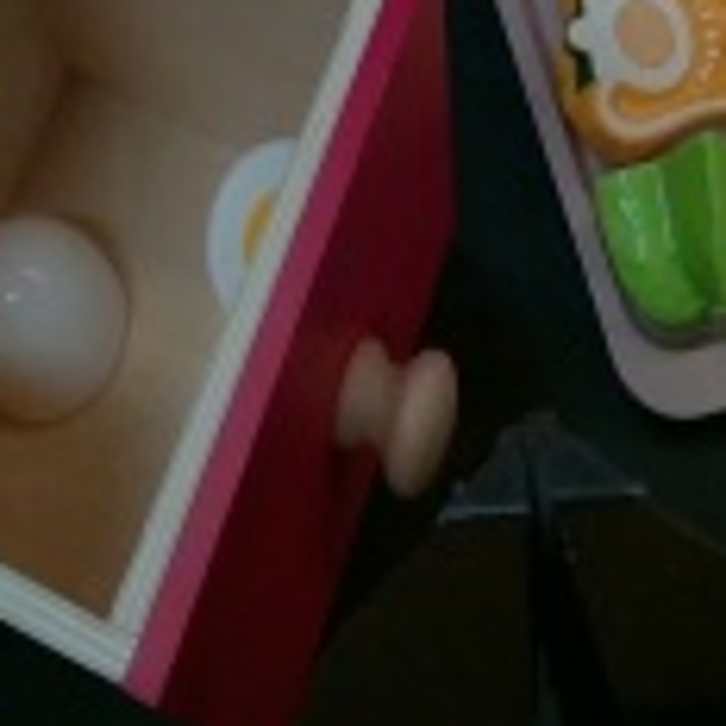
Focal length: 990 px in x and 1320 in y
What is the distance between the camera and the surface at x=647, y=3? 276 millimetres
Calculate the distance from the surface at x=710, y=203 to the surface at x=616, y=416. 57 millimetres
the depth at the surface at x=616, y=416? 269 millimetres
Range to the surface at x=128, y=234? 291 millimetres
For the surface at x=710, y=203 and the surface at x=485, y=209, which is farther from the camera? the surface at x=485, y=209
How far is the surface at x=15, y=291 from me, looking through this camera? 256 millimetres
